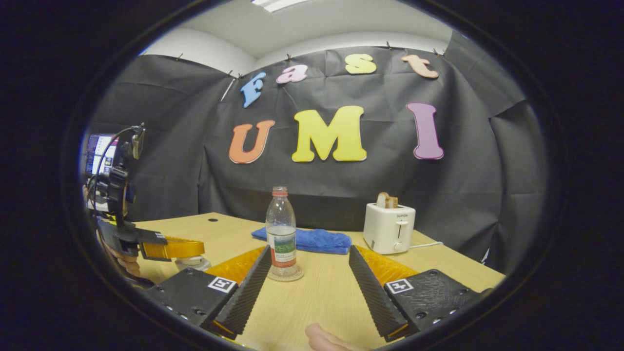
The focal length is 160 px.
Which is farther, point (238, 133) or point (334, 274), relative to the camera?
point (238, 133)

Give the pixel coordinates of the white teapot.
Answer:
(192, 263)

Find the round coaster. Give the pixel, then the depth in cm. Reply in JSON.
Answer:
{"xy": [285, 275], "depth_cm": 29.4}

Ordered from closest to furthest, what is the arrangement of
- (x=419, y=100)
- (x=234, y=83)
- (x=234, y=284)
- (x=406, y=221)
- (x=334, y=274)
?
(x=234, y=284) → (x=334, y=274) → (x=406, y=221) → (x=419, y=100) → (x=234, y=83)

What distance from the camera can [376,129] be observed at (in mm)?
632

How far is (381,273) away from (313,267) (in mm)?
334

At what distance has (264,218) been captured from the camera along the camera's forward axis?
81.8 centimetres

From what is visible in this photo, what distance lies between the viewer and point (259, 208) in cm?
83.1

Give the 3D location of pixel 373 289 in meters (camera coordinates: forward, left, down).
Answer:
(0.069, -0.038, 0.079)

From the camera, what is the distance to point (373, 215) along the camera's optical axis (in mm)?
487

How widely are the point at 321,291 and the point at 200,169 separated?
1.272 m

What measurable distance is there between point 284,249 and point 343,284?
0.534ft

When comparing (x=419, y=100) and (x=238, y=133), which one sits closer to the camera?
(x=419, y=100)

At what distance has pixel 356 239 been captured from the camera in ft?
1.922

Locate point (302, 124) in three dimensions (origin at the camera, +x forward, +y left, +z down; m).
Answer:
(0.777, 0.057, -0.325)

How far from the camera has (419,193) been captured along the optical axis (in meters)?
0.555

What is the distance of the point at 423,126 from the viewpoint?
50.5cm

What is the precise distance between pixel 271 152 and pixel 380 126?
0.583 metres

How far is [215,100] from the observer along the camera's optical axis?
109.3cm

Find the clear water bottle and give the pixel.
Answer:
[281,225]
